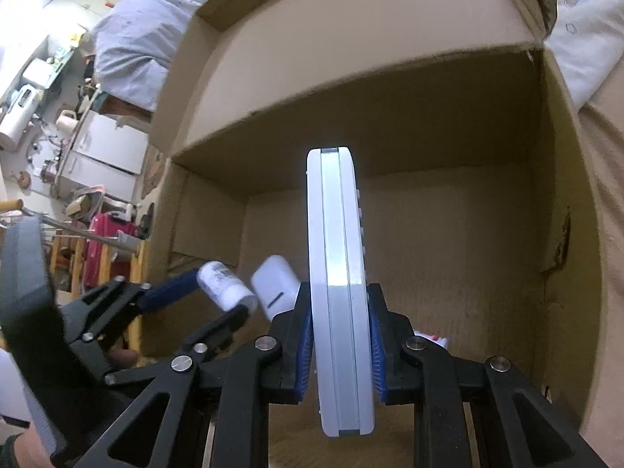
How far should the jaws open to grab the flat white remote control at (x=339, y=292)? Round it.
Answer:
2 cm
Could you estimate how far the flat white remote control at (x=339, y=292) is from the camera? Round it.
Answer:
10 cm
